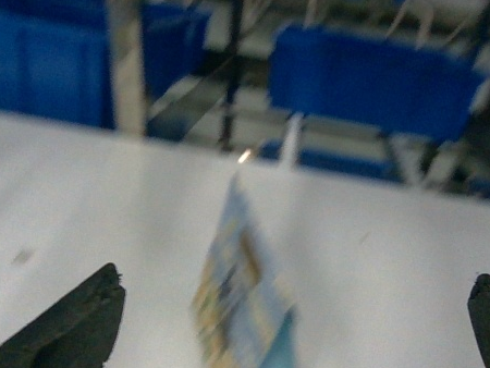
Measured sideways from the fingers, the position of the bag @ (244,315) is 2 centimetres left.
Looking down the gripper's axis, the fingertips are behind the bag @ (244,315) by 14 centimetres.
